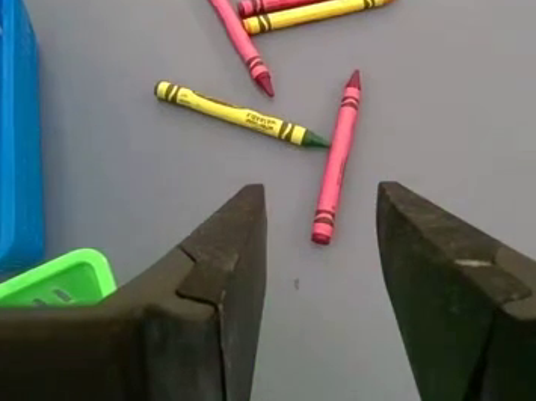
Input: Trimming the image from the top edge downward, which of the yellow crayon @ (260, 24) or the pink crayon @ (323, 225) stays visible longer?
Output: the pink crayon
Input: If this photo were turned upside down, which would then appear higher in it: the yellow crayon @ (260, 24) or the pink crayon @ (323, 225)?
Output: the pink crayon
